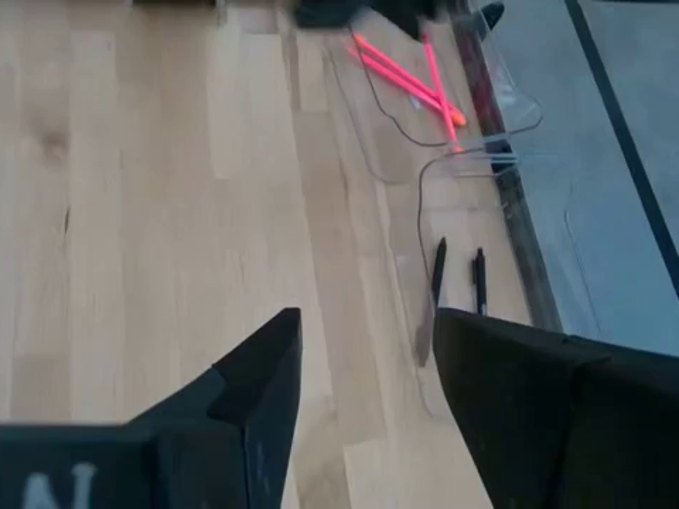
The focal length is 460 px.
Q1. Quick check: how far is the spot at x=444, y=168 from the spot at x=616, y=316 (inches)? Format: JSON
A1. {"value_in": 60.4}

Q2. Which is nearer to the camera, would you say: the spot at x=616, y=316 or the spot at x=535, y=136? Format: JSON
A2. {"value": "spot at x=535, y=136"}

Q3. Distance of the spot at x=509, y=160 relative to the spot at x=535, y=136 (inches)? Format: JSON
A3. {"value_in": 2.3}

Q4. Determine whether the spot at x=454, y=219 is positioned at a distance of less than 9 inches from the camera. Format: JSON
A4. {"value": false}

